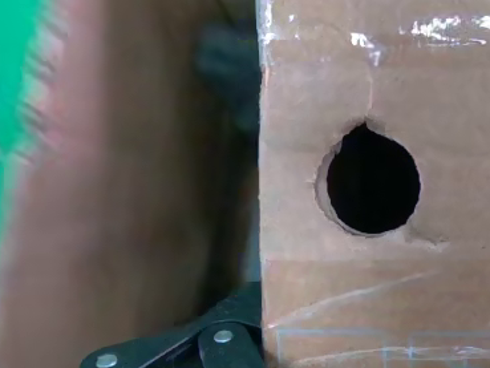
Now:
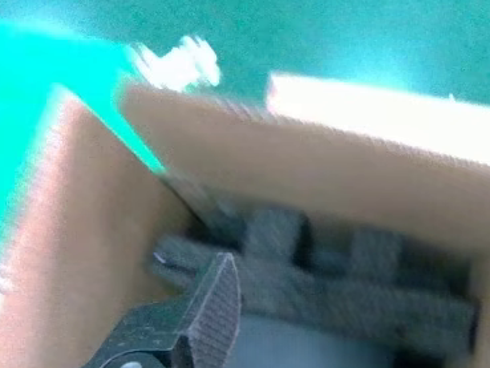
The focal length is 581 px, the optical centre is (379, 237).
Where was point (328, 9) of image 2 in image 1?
out of view
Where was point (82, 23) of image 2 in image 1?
out of view
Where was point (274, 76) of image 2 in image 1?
out of view
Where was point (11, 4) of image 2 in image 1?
out of view
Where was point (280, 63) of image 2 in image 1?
out of view
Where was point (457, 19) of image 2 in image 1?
out of view
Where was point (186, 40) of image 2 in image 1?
out of view
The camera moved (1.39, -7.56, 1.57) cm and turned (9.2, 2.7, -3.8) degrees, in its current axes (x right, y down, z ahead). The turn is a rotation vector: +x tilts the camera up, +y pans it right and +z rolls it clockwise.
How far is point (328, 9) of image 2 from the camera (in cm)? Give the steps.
In image 1: out of view, so can't triangulate
Depth by eye ≈ 49.6 cm
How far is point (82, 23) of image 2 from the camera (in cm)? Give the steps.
In image 1: out of view, so can't triangulate
Depth by eye ≈ 47.8 cm
